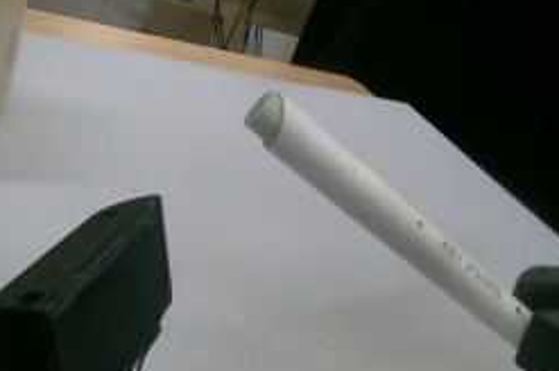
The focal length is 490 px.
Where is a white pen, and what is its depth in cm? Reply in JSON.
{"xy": [297, 141], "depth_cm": 11.5}
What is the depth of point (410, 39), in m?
1.622
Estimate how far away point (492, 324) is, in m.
0.150
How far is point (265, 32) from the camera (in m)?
1.757
